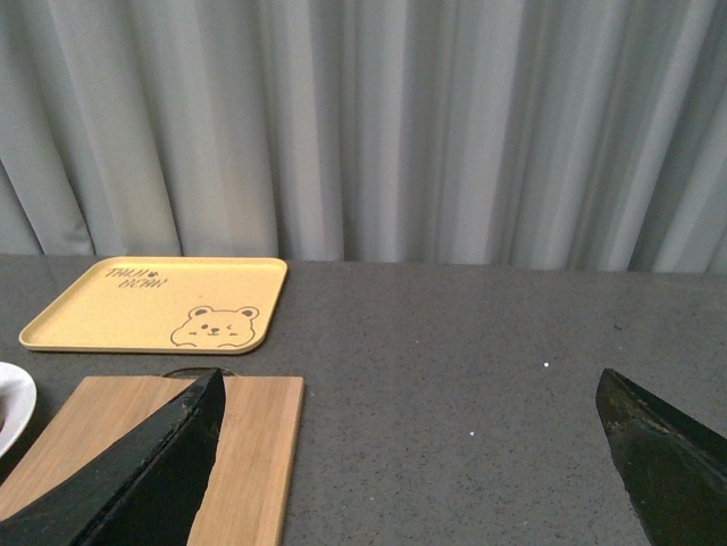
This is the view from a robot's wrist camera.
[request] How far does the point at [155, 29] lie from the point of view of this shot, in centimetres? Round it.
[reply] I'd estimate 59 cm.
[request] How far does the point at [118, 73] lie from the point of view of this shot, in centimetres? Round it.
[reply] I'd estimate 60 cm.
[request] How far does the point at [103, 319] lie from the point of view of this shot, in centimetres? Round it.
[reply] I'd estimate 61 cm.
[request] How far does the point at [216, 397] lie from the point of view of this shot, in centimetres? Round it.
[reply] I'd estimate 10 cm.
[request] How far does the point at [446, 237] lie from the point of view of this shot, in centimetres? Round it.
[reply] I'd estimate 76 cm.
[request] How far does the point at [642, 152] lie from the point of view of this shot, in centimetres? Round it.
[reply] I'd estimate 64 cm.
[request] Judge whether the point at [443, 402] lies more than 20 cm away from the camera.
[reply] Yep
